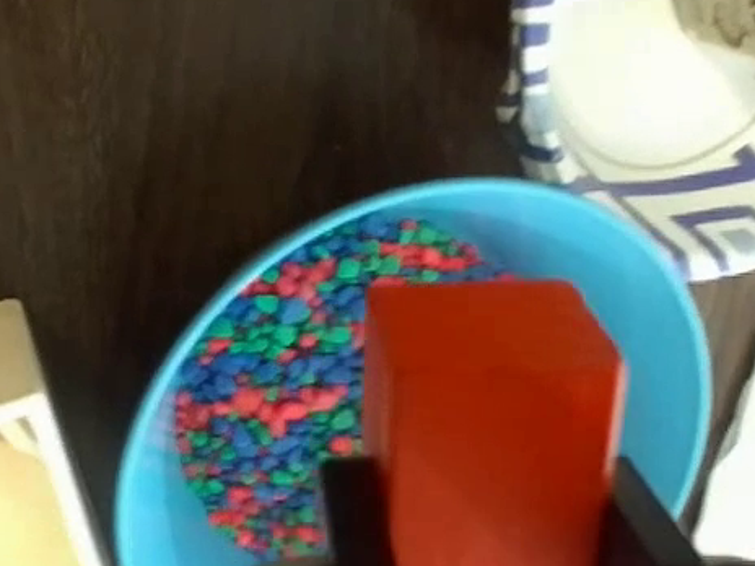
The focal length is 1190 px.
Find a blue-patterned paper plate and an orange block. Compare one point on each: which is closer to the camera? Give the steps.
Blue-patterned paper plate: pixel (741, 156), depth ≈ 38.2 cm
Orange block: pixel (495, 381), depth ≈ 14.8 cm
Comparison: 14.8 < 38.2
Closer: orange block
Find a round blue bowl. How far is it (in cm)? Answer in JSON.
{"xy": [545, 235], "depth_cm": 33.8}
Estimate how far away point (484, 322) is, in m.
0.16
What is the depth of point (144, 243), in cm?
34.6
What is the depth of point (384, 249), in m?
0.36
